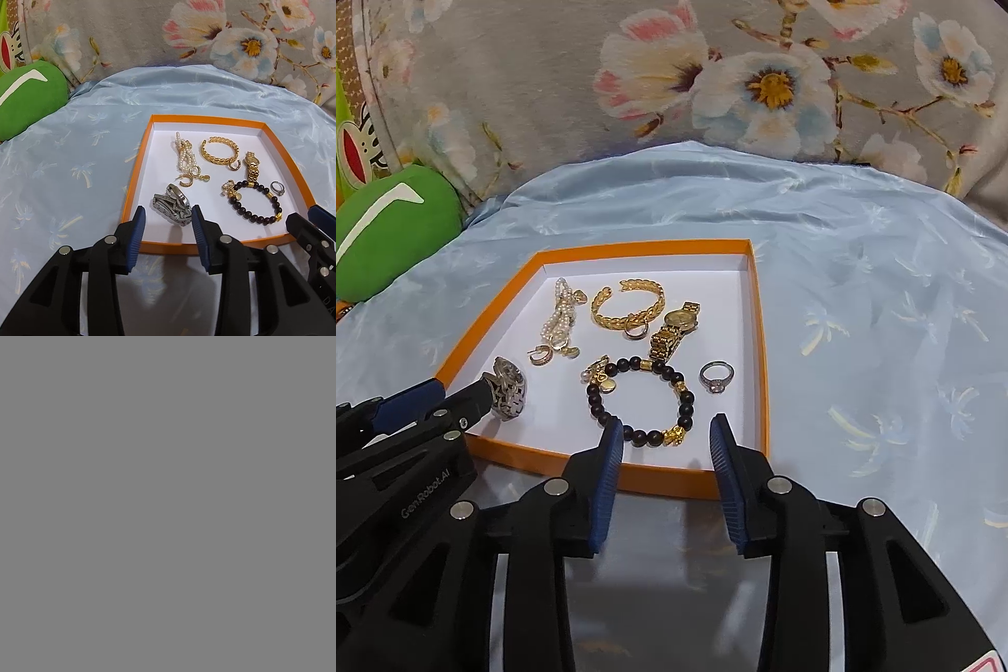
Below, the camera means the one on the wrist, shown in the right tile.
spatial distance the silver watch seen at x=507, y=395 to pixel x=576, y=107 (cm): 46.2
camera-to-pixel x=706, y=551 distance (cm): 11.4
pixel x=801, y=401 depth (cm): 17.0
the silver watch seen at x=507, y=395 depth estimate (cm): 18.0
